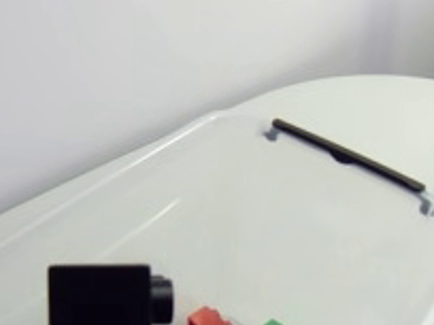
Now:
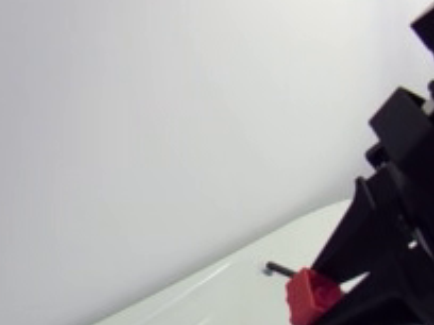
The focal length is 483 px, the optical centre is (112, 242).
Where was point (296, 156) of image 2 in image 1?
[275, 17]
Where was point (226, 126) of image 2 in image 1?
out of view
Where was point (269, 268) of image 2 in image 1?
[275, 128]
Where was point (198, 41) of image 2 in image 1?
out of view
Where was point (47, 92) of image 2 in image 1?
out of view
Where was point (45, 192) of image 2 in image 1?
out of view
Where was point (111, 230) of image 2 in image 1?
[36, 83]
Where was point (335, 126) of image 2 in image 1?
out of view
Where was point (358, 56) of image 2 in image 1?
out of view
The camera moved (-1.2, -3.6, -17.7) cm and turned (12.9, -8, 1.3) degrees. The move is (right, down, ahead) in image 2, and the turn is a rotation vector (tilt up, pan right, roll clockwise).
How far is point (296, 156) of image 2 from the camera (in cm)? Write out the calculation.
In image 1: (275, 17)
Lens distortion: too large to triangulate
Depth ≈ 83.5 cm
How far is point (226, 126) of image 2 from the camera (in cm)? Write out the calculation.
In image 1: out of view, so can't triangulate
Depth ≈ 73.9 cm
